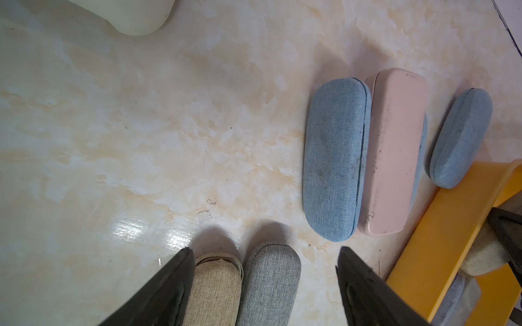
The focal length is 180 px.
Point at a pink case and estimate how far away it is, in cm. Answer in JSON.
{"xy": [397, 87], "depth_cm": 17.3}
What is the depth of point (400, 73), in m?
0.172
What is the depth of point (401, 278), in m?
0.279
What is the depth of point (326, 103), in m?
0.182
